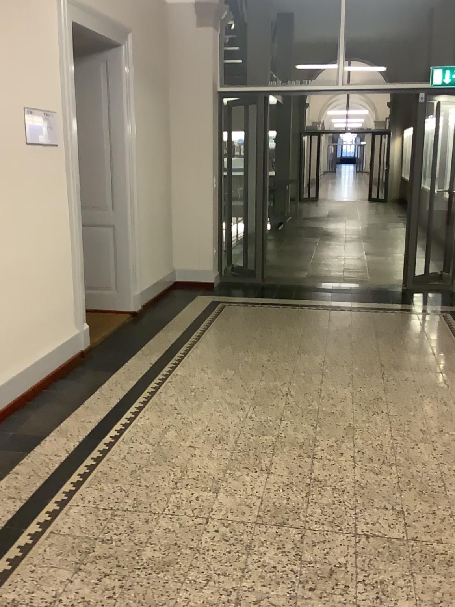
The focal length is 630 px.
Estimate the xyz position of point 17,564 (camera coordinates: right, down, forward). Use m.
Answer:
(-0.77, 0.95, 2.34)

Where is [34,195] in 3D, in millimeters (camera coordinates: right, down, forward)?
(-1189, -670, 3869)

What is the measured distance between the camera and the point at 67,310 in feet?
14.6

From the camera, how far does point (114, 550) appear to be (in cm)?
242

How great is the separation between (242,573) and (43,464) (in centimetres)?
123

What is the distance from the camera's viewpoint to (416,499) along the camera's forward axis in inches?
108

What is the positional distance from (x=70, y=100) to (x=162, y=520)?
9.77 ft

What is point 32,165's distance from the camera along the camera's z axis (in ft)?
12.5

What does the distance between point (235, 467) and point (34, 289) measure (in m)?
1.76

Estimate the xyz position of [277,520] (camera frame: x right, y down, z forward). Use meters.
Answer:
(0.20, 0.89, 2.61)

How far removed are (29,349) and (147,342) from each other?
1.18 metres

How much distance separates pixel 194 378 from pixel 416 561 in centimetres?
212

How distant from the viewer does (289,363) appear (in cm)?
448

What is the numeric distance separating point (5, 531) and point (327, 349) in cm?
286

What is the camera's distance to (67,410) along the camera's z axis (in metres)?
3.68

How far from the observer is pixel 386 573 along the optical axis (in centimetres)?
229

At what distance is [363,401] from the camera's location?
12.5ft

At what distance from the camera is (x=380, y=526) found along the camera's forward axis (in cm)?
256
